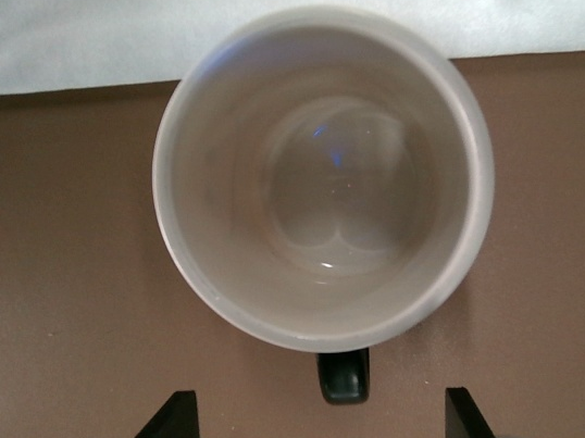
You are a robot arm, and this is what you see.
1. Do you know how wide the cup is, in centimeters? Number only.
9.8
